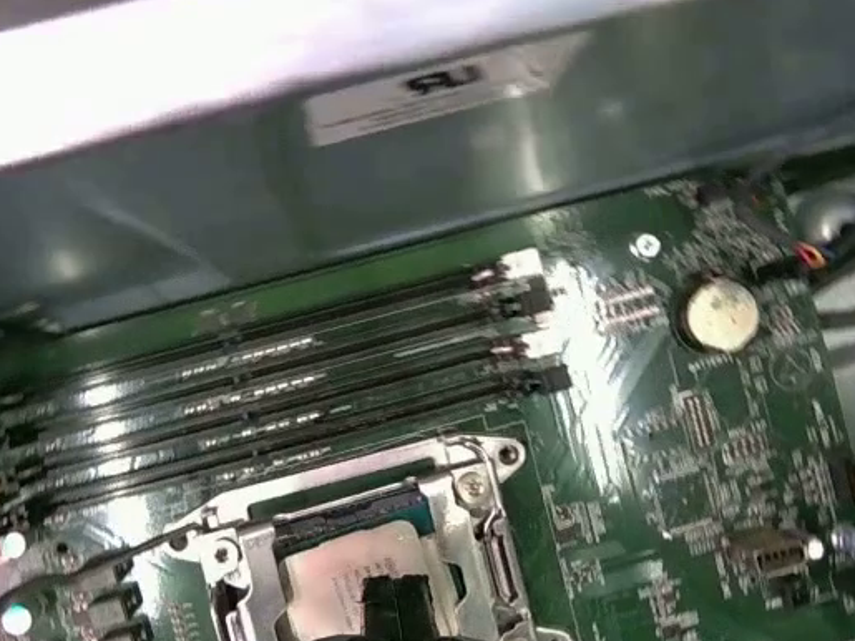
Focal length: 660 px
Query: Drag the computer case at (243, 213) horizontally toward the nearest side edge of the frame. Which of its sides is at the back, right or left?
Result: right
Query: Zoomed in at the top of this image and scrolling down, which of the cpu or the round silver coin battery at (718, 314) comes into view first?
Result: the round silver coin battery
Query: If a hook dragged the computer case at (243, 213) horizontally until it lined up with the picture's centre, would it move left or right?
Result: right
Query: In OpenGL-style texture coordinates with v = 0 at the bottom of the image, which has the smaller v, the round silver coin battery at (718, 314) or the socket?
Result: the socket
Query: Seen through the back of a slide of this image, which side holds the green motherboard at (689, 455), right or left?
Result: left
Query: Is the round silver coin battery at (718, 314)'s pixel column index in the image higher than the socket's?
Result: yes
